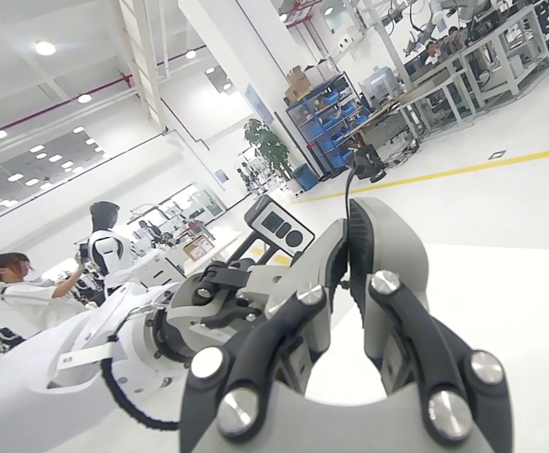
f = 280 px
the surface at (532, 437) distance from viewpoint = 23 cm
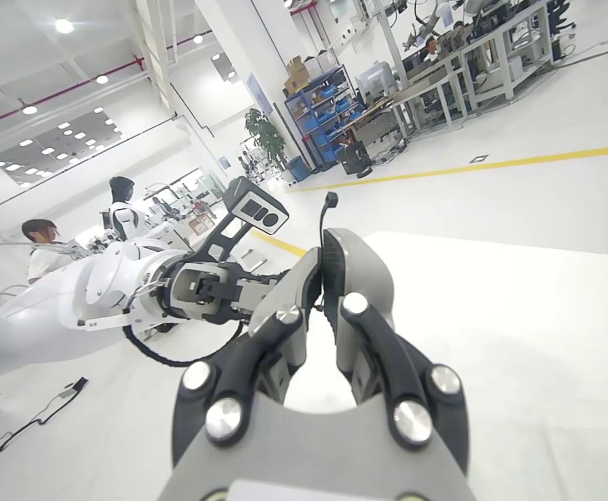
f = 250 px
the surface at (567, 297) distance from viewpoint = 29 cm
